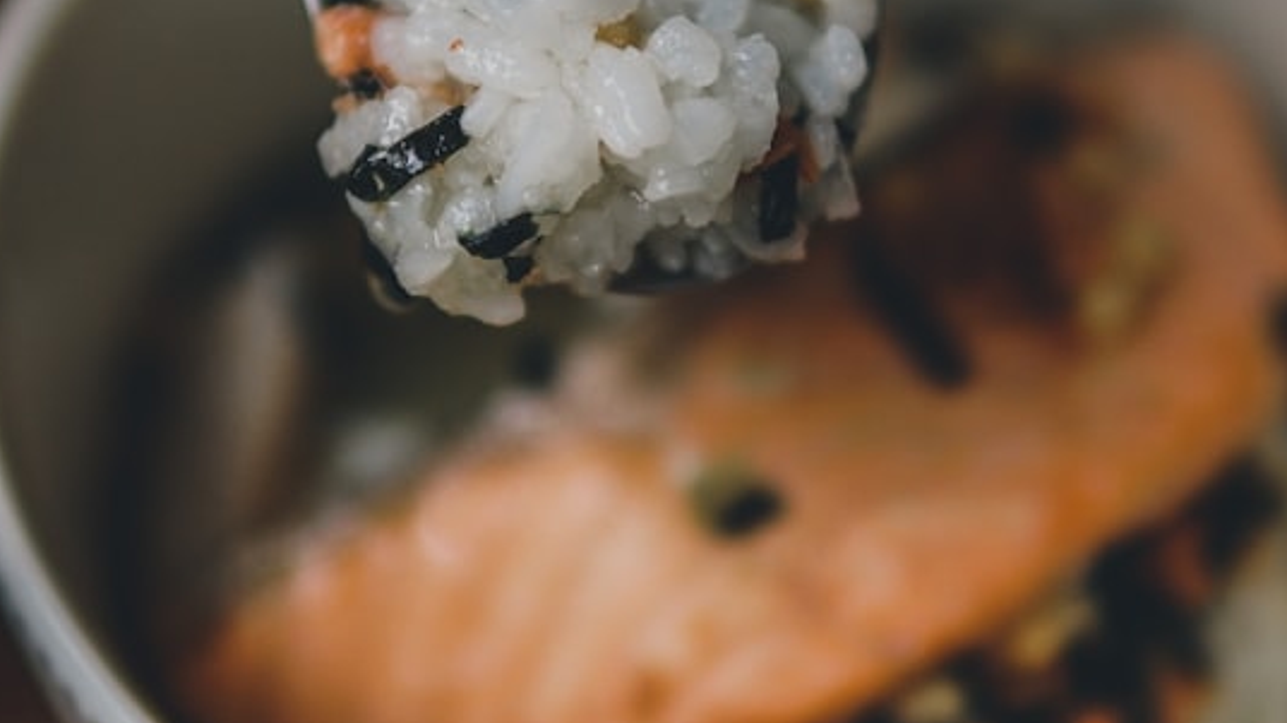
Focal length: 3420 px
Q: What's the distance from my viewpoint to the scoop of rice at 582,56?
A: 231mm
Q: How far back from the lens is the grilled salmon fillet at 795,464?
A: 268mm
Q: Camera distance of pixel 366,385?
A: 298mm
Q: nearer the camera? pixel 409,205 or pixel 1084,697
A: pixel 409,205
Q: What depth would a depth sensor at the camera report for pixel 202,157?
A: 300mm
Q: What's the 3D distance the scoop of rice at 582,56 to the grilled salmon fillet at 795,464?
A: 51mm
Q: Between pixel 1084,697 and pixel 202,157, what's the distance?
A: 90mm
